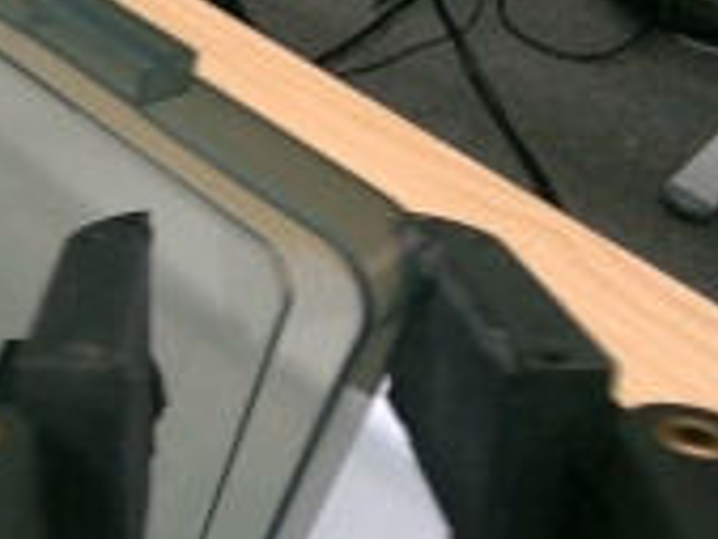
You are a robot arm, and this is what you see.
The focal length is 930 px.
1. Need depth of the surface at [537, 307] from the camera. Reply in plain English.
The distance from the camera to the surface at [537, 307] is 8.4 cm.
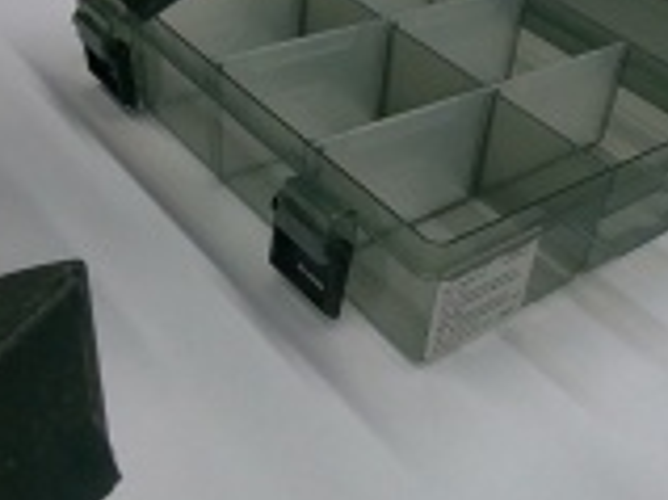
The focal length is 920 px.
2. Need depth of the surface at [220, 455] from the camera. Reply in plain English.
The distance from the camera to the surface at [220, 455] is 21.2 cm.
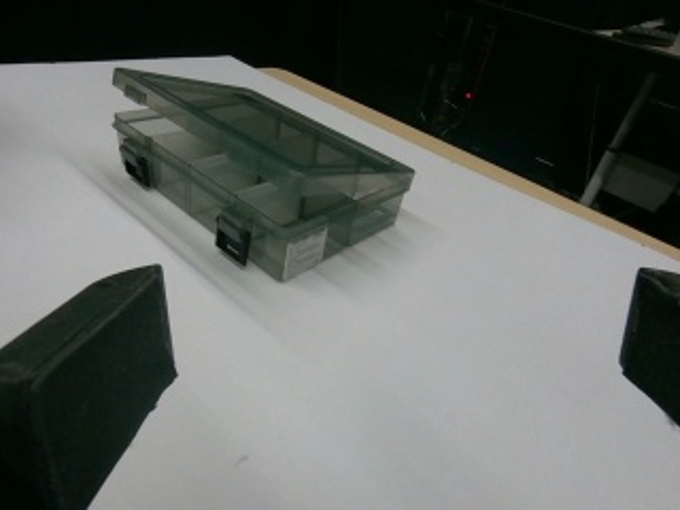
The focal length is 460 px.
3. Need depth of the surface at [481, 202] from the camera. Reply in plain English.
The distance from the camera to the surface at [481, 202] is 42.8 cm.
